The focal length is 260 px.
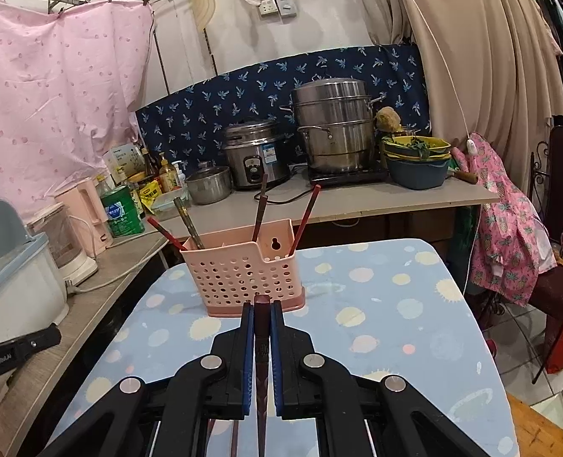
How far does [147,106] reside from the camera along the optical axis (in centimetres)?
112.7

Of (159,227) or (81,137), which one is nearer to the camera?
(159,227)

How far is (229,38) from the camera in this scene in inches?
41.52

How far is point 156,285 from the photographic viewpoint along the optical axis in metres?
0.596

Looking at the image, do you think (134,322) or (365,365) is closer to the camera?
(365,365)

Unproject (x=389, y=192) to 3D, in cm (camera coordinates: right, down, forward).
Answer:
(34.0, -11.6, 77.5)

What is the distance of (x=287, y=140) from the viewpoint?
1204 millimetres

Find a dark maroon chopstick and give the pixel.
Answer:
(262, 385)

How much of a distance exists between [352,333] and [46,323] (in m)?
0.599

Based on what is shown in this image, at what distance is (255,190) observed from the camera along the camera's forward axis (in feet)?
3.367

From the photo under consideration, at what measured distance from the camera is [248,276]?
0.415 metres

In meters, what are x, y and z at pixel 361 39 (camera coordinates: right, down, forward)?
(0.419, -0.954, 1.022)

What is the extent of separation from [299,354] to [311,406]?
21mm

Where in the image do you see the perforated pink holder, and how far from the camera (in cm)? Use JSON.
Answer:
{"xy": [244, 273], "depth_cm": 41.2}

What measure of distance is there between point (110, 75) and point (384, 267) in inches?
51.44

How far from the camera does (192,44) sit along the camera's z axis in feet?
3.495

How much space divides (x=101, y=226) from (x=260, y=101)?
852 millimetres

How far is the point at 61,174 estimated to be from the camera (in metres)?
0.691

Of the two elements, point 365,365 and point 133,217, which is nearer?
point 365,365
